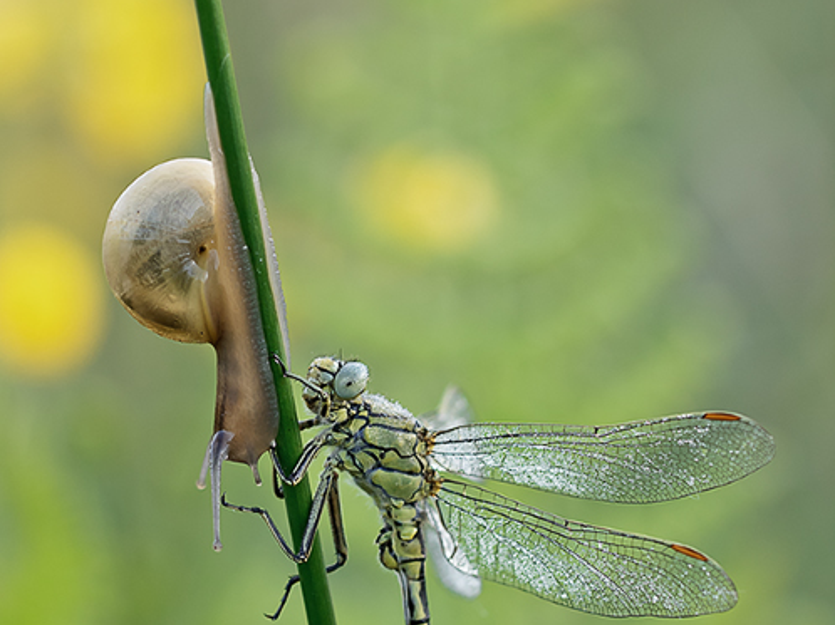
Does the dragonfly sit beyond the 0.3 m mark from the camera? no
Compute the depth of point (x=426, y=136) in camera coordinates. Depth: 0.27 m.
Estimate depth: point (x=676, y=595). Maybe 0.19 m.
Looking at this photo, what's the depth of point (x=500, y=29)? It's about 0.27 m away.
